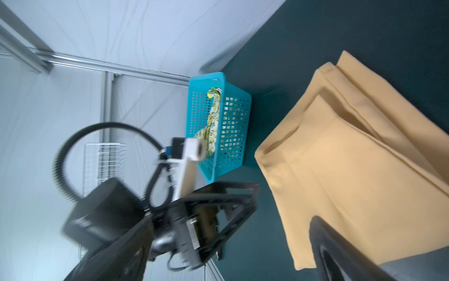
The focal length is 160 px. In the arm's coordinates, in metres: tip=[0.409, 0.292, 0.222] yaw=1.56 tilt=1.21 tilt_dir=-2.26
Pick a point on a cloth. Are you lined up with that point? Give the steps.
Cloth: pixel (353, 158)
Going straight down, the gripper lands at: (383, 194)
Offset right in the image ≈ -0.024 m
Offset up in the image ≈ 0.041 m
Image right, in the arm's axes = (cos(yaw), sin(yaw)) = (cos(1.56), sin(1.56)) = (0.011, 1.000)
Image up, in the arm's axes = (-sin(yaw), cos(yaw)) = (-1.000, 0.011)
Move = offset right * image right + offset up * image up = -0.024 * (0.011, 1.000) + 0.041 * (-1.000, 0.011) = (-0.041, -0.024) m
Target = tip + move = (0.409, 0.292) + (-0.041, -0.024) = (0.368, 0.268) m
Length of the move = sqrt((-0.041)^2 + (-0.024)^2) = 0.048 m
Lined up (within 0.02 m)? 0.048 >= 0.02, so no
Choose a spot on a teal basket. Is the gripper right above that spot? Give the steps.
Teal basket: pixel (225, 161)
Going straight down, the gripper lands at: (383, 194)
Offset right in the image ≈ -0.284 m
Offset up in the image ≈ 0.041 m
Image right, in the arm's axes = (cos(yaw), sin(yaw)) = (cos(1.56), sin(1.56)) = (0.011, 1.000)
Image up, in the arm's axes = (-sin(yaw), cos(yaw)) = (-1.000, 0.011)
Move = offset right * image right + offset up * image up = -0.284 * (0.011, 1.000) + 0.041 * (-1.000, 0.011) = (-0.044, -0.284) m
Target = tip + move = (0.409, 0.292) + (-0.044, -0.284) = (0.365, 0.008) m
Length of the move = sqrt((-0.044)^2 + (-0.284)^2) = 0.287 m
Lined up (within 0.02 m)? 0.287 >= 0.02, so no
